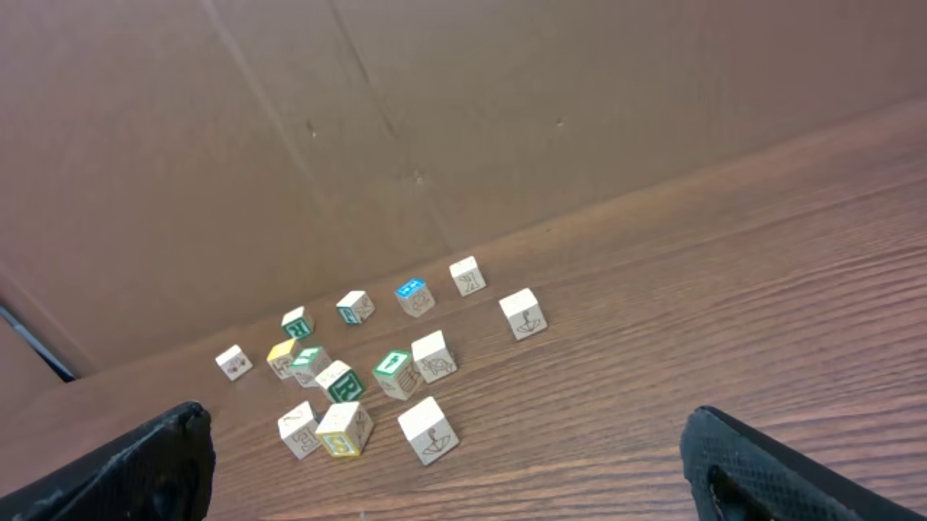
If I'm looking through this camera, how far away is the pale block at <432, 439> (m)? 0.333 m, roughly.
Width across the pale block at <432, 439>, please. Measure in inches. I'd put it at 1.1 in.
